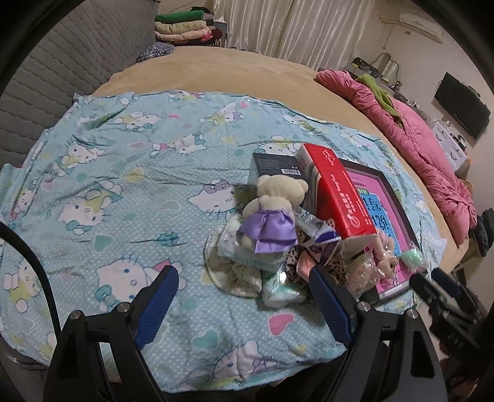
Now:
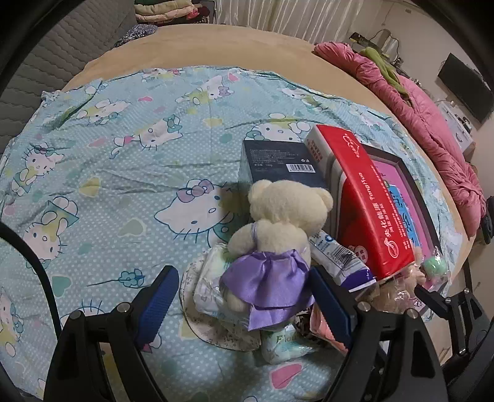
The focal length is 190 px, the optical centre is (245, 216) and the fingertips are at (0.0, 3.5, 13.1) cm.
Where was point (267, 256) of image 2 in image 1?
[267, 212]
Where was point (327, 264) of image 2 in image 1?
[306, 229]
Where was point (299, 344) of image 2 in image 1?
[290, 288]
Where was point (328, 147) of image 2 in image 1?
[310, 157]
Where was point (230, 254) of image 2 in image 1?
[243, 218]
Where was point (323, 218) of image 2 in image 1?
[301, 195]
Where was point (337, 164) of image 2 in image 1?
[315, 169]
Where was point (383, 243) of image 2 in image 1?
[346, 216]
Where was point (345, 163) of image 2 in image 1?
[321, 167]
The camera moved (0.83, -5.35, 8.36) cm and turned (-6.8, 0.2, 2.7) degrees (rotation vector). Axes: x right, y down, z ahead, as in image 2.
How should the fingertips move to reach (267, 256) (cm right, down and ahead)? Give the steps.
Same point in image 1: (267, 212)
Lens distortion: small
Corrected for the turn = (267, 212) rotated by (6.8, -0.2, -2.7) degrees = (266, 188)
Disparity in y = 188 - 256 = -68 px
Pixels from centre = 188 - 216 = -28 px
Depth = (focal length * move down - pixels from centre * move ahead) / disparity = (190 * (-5.35) - (-28) * 8.36) / (-68) = (-1016.5 - (-234.08)) / (-68) = -782.42 / (-68) = 11.5 cm
Right of the camera = (x - centre x) * depth / focal length = (267 - 245) * 11.5 / 190 = 1.3 cm
Down from the camera = (y - centre y) * depth / focal length = (256 - 216) * 11.5 / 190 = 2.4 cm
Offset = (right, down, depth) - fingertips = (1.3, 2.4, 11.5) - (0.0, 3.5, 13.1) = (1.3, -1.1, -1.6) cm
Between the fingers? maybe
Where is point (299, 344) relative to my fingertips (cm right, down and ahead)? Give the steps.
Same point in image 1: (290, 288)
Lens distortion: too large to triangulate
Depth by eye: about 13.1 cm
Right of the camera: about 4.7 cm
Down from the camera: about 11.0 cm
Offset = (right, down, depth) - fingertips = (4.7, 11.0, 13.1) - (0.0, 3.5, 13.1) = (4.7, 7.5, 0.0) cm
Between the fingers? no
